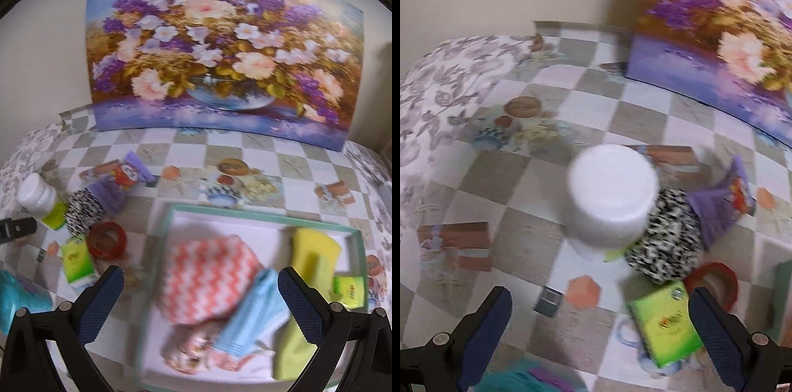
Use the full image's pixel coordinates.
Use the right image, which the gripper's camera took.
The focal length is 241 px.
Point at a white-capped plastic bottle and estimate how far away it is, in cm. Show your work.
Position in the image: (613, 205)
Endpoints: (569, 200), (653, 205)
Span in pixels = sqrt((653 - 569)^2 + (205 - 200)^2) = 84 px
Physical span: about 4.5 cm
Distance from the camera = focal length * physical span / span in pixels = 241 * 4.5 / 84 = 12.9 cm
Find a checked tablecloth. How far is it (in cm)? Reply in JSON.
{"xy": [505, 197], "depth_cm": 23.1}
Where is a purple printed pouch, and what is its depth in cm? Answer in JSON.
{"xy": [720, 205], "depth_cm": 20.5}
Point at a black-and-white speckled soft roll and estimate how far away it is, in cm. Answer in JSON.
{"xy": [662, 244], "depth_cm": 19.1}
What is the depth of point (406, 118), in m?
0.270
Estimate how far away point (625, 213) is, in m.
0.123
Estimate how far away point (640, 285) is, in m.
0.210
